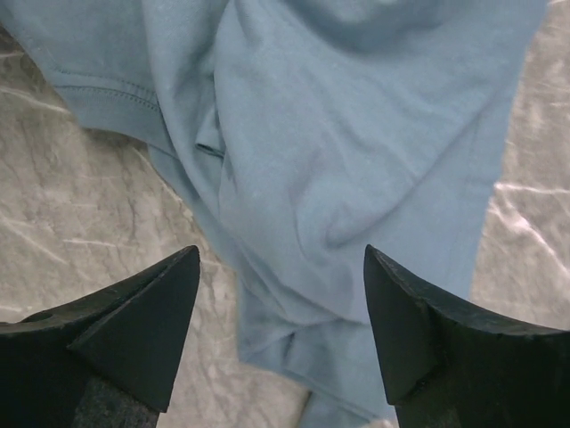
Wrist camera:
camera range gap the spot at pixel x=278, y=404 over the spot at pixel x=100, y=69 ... 3 inches.
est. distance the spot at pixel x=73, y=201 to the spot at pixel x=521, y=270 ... 12 inches.
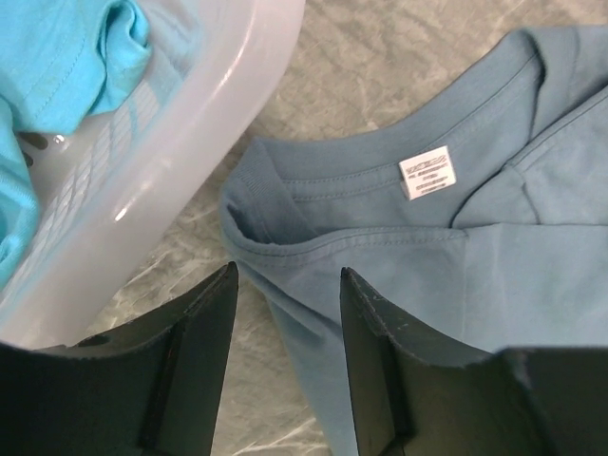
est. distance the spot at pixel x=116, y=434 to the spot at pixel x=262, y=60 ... 3 inches.
